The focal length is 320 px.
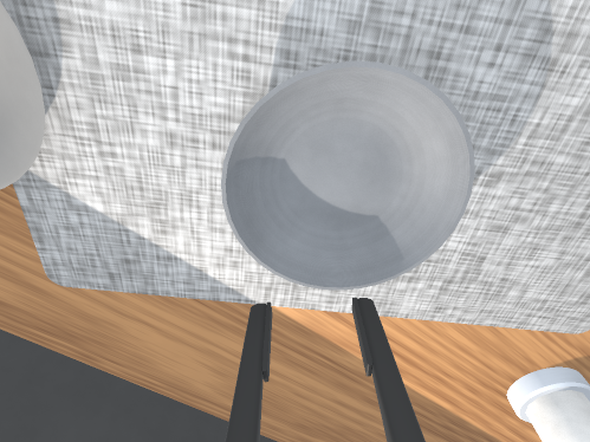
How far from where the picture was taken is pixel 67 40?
0.20 m

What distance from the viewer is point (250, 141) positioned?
0.21 meters

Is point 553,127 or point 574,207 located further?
point 574,207

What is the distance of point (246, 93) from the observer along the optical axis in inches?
8.64

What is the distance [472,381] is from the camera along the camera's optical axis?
0.40m

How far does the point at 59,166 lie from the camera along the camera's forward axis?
248 mm

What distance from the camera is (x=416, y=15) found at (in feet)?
0.64

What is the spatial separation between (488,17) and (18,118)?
1.019 feet

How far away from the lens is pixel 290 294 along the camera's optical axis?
0.32m

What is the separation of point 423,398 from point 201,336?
29.9cm

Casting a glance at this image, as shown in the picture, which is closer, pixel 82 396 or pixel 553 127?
pixel 553 127

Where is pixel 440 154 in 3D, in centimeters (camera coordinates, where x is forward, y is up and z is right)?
(22.1, 4.6, 10.1)

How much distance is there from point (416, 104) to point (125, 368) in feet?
1.37

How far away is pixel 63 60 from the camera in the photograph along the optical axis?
210 mm

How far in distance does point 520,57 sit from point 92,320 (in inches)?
17.33

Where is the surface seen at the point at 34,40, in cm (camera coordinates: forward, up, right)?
(20.4, 11.4, -16.4)

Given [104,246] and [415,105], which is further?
[104,246]
